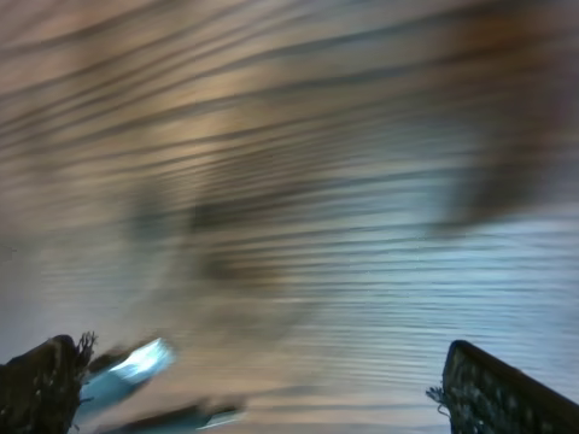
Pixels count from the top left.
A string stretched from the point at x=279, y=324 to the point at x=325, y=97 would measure 0.090 m.
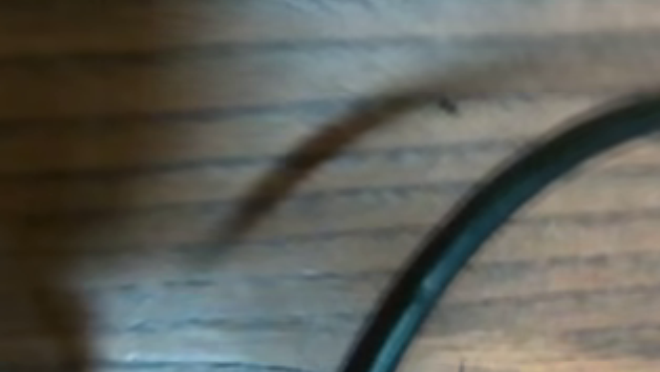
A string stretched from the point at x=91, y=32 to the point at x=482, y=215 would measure 0.062 m.
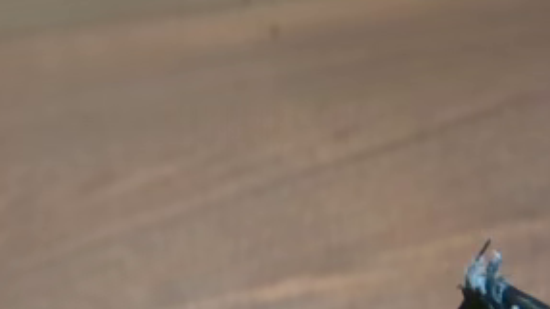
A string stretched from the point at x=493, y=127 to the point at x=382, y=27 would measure 0.187 m.
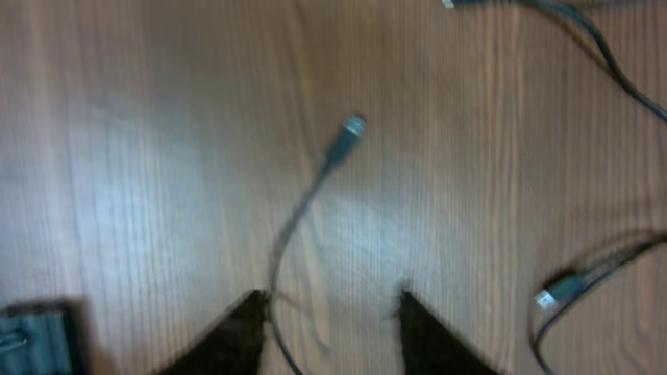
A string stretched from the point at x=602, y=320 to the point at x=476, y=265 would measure 0.131 m.
